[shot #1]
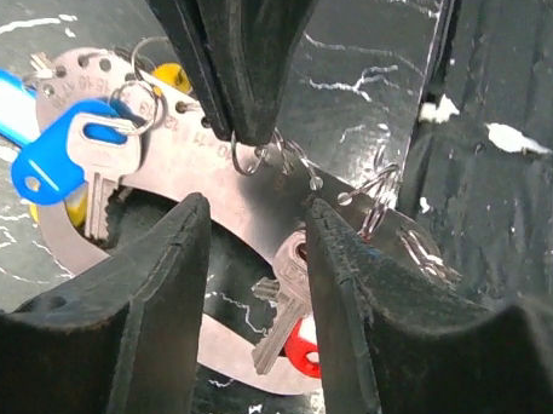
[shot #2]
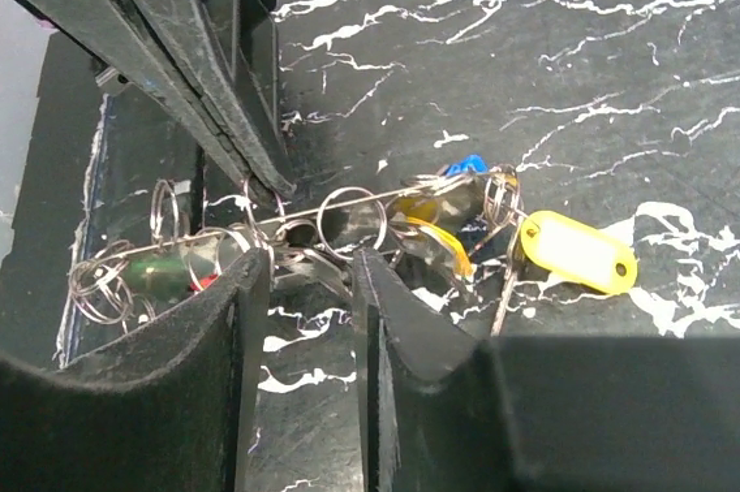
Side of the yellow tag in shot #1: left.
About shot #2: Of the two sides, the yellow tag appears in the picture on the right.
